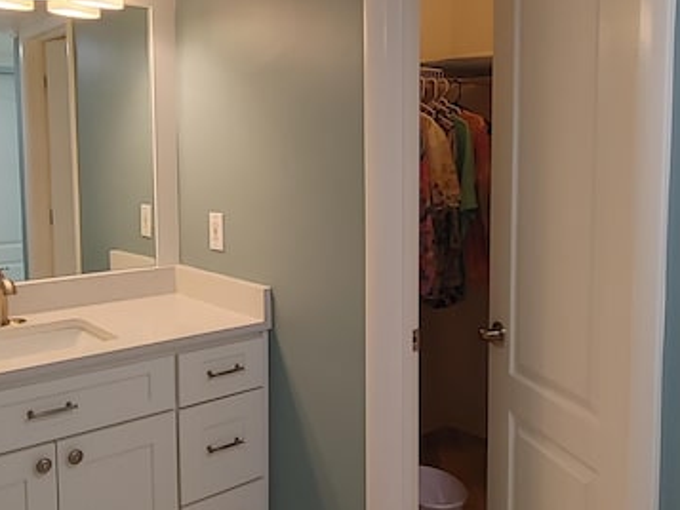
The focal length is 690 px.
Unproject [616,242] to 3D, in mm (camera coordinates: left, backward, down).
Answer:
(-550, -1428, -27)

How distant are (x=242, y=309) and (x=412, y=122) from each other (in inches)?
32.2

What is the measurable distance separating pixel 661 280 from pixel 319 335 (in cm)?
97

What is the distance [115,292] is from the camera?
7.70 feet

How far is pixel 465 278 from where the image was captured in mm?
2726

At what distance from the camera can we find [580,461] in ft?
5.22

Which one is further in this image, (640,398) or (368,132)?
(368,132)

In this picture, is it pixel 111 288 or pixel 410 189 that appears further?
pixel 111 288

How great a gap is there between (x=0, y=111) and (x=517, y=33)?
1.57 meters

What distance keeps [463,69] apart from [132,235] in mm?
1556

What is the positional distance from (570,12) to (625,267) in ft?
1.87

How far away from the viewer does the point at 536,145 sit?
168 centimetres

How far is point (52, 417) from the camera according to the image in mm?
1694

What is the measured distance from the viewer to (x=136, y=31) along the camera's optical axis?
7.65 feet

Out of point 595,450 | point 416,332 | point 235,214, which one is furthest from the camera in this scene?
point 235,214

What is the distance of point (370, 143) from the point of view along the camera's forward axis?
1.73 m

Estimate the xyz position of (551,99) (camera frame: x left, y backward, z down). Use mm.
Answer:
(-482, -1611, -359)

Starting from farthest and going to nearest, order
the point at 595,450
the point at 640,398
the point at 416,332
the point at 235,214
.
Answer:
the point at 235,214 → the point at 416,332 → the point at 595,450 → the point at 640,398

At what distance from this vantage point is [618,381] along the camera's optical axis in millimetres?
1444

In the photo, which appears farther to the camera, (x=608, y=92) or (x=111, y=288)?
(x=111, y=288)

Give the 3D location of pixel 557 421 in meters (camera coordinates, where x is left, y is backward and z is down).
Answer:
(-0.50, -1.66, 0.38)

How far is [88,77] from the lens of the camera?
230 cm

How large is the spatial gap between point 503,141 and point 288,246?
67cm
